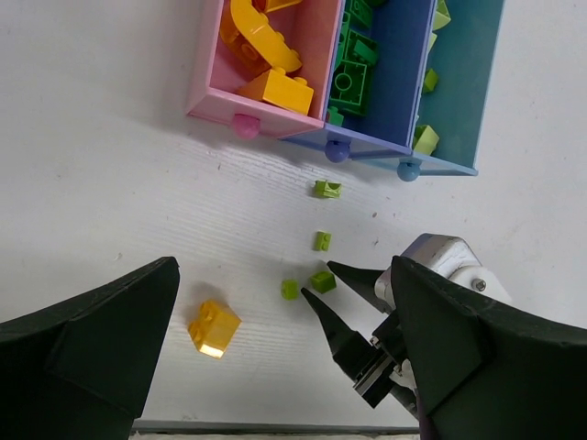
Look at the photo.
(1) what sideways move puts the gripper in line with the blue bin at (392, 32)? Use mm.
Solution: Laterally, the blue bin at (392, 32) lies away from the gripper tips by 84 millimeters right.
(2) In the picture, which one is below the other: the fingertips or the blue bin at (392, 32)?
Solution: The fingertips appear below the blue bin at (392, 32) in the picture.
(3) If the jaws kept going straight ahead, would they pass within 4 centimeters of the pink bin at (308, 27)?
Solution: Yes.
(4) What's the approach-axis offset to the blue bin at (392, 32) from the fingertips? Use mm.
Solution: Along the gripper's pointing direction, the blue bin at (392, 32) lies ahead of the fingertips by 221 millimeters.
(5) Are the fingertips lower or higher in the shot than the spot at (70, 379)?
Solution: In the shot, the fingertips appear higher than the spot at (70, 379).
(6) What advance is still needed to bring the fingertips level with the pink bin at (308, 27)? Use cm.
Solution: The forward offset of the pink bin at (308, 27) from the gripper's fingertips along the tool axis is 18.7 centimeters.
